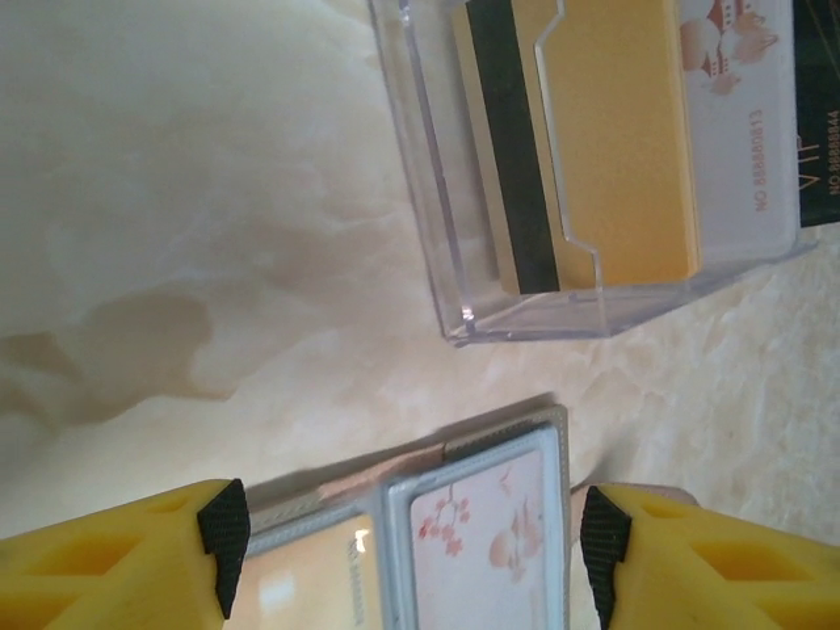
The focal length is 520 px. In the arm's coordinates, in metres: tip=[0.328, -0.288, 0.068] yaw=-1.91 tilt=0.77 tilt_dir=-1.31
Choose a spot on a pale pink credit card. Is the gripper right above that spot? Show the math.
Pale pink credit card: at (477, 528)
Spot straight below the gripper: (291, 442)
Offset right in the picture ≈ 0.057 m
Offset up in the picture ≈ -0.035 m
Picture right, in the arm's axes = (cos(yaw), sin(yaw)) = (cos(-1.91), sin(-1.91)) = (-0.333, -0.943)
Picture up, in the arm's axes = (-sin(yaw), cos(yaw)) = (0.943, -0.333)
Move = offset right · picture right + offset up · picture up = 0.057 · (-0.333, -0.943) + (-0.035) · (0.943, -0.333) = (-0.052, -0.042) m
Goal = tip + move = (0.328, -0.288) + (-0.052, -0.042) = (0.276, -0.330) m
Distance to move = √((-0.052)² + (-0.042)²) = 0.067 m
Lined up (within 0.02 m)? 0.067 ≥ 0.02, so no
